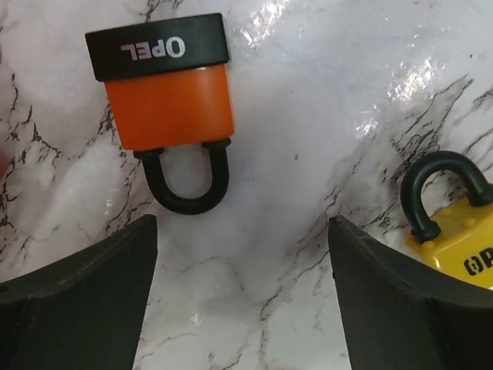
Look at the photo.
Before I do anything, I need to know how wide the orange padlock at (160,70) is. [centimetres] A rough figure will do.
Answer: Around 4 cm, I'd say.
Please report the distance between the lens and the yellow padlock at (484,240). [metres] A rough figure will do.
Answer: It's 0.13 m away.
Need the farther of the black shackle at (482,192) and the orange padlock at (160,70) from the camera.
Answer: The black shackle is farther.
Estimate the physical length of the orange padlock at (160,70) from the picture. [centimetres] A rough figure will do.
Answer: About 7 cm, I think.
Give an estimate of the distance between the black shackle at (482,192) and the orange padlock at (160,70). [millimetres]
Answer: Best guess: 126 mm.
